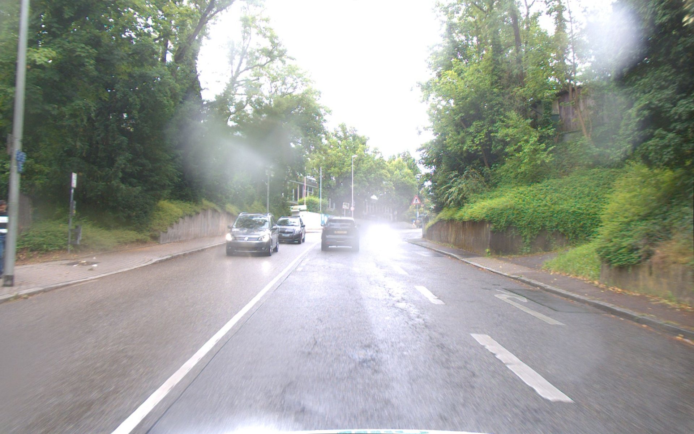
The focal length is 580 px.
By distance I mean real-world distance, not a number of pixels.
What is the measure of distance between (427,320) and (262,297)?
351 centimetres

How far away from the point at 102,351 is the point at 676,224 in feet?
36.5

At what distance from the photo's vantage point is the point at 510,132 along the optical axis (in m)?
26.6

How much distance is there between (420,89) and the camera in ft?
133

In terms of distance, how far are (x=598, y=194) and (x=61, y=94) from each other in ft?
64.9

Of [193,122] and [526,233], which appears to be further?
[193,122]

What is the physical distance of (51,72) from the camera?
1779 cm

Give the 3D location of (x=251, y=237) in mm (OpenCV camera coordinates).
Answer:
(-4012, 897, 23131)

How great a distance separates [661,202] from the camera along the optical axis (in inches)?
525

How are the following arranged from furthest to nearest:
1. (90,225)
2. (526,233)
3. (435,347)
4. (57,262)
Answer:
(526,233)
(90,225)
(57,262)
(435,347)

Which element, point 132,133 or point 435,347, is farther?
point 132,133

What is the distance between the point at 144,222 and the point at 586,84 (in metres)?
20.3

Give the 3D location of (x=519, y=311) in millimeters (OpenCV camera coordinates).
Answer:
(2824, 1585, 9892)

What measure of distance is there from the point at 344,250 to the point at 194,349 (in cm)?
2025

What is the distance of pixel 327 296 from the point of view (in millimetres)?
11222

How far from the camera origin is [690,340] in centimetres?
783

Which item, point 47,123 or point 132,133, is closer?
point 47,123

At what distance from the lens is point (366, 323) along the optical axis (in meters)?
8.45

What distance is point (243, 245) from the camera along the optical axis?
23.1 metres

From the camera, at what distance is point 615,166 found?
23487 mm

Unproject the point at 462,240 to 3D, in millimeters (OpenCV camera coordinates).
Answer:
(5684, 1328, 30205)

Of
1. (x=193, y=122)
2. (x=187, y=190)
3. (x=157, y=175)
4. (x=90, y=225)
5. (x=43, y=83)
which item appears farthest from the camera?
(x=187, y=190)

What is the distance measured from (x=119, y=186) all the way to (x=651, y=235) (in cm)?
1812
